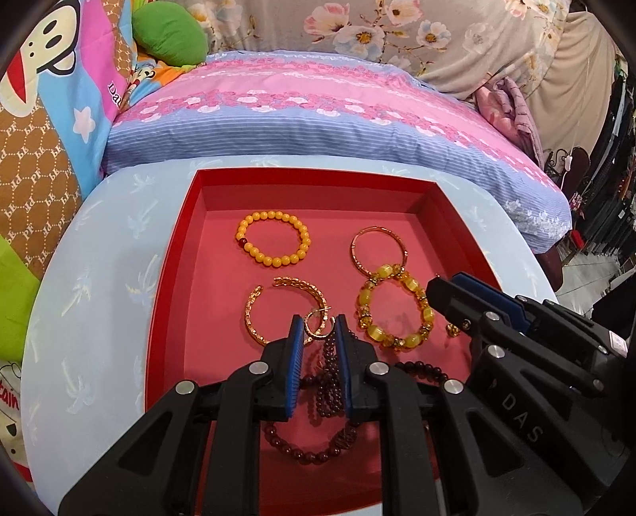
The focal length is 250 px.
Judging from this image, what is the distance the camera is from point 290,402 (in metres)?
0.065

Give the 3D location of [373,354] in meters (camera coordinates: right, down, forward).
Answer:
(0.021, 0.037, 0.088)

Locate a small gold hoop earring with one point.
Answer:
[318,337]

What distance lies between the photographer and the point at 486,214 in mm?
305

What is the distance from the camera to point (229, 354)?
0.484 ft

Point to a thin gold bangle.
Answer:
(379, 229)

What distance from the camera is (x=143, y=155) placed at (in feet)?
0.964

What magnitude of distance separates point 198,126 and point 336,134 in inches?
8.30

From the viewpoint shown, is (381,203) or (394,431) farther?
(381,203)

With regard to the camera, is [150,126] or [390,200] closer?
[390,200]

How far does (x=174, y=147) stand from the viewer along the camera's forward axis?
0.987 feet

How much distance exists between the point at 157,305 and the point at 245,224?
0.385 feet

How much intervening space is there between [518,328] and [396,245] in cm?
15.0

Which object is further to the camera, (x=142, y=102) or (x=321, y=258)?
(x=142, y=102)

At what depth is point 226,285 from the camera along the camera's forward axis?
178 mm

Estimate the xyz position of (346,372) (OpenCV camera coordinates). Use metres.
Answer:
(0.010, 0.040, 0.079)

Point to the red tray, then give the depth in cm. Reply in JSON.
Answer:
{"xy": [171, 278], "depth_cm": 13.4}

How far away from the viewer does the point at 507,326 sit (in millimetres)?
77

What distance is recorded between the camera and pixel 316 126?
328mm

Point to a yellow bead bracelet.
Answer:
[273, 259]

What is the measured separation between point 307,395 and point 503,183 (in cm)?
54.8

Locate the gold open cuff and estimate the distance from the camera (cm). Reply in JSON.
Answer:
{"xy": [249, 313], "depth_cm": 16.8}
